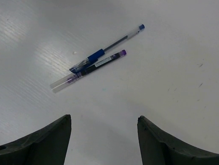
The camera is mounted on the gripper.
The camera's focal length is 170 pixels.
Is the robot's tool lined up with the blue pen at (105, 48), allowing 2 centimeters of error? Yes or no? No
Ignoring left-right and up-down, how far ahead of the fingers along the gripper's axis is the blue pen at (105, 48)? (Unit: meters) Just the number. 0.166
